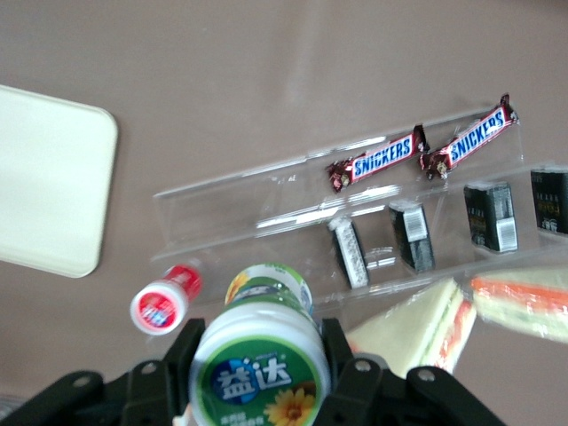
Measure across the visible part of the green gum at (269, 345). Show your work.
Actual size ≈ 4.5 cm
Edge pixels: (199, 345), (322, 345)
Apparent size = 322 − 199 = 123 px
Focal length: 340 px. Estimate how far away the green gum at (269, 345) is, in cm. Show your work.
Depth = focal length × actual size ÷ apparent size = 340 × 4.5 ÷ 123 = 12.4 cm
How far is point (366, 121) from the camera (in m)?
0.493
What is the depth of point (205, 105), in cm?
50.2
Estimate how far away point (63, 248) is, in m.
0.540
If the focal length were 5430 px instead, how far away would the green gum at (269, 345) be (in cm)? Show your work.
Depth = focal length × actual size ÷ apparent size = 5430 × 4.5 ÷ 123 = 198.7 cm
